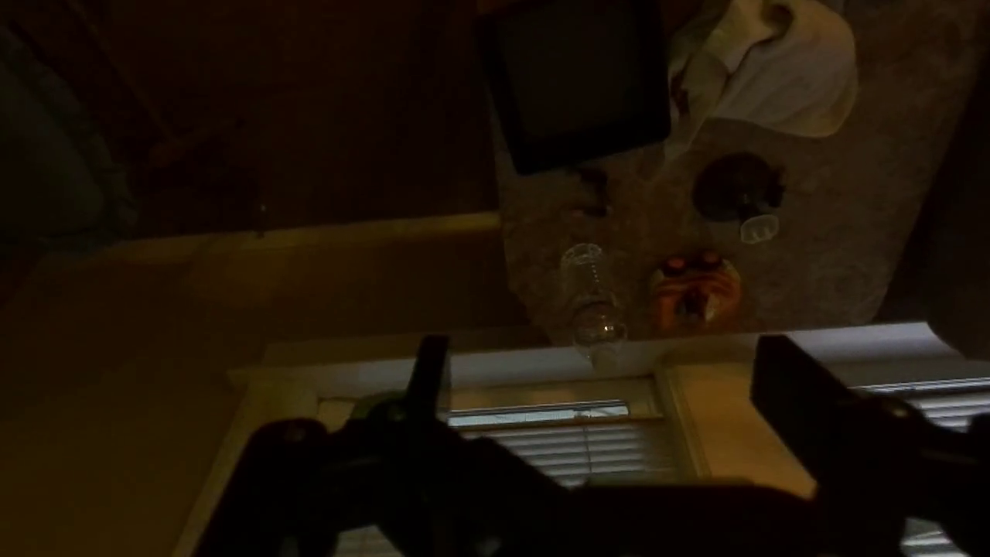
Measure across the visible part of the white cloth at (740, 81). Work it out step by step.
Physical span ≈ 20.2 cm
Edge pixels: (670, 81), (857, 81)
Span in the image = 857 - 670 = 187 px
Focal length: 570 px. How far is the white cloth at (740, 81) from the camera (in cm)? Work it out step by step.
Depth = focal length × physical span / span in the image = 570 × 20.2 / 187 = 61.6 cm
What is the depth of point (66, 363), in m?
1.099
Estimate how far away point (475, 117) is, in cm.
120.1
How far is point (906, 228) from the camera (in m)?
0.729
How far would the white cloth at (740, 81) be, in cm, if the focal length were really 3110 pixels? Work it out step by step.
Depth = focal length × physical span / span in the image = 3110 × 20.2 / 187 = 335.9 cm
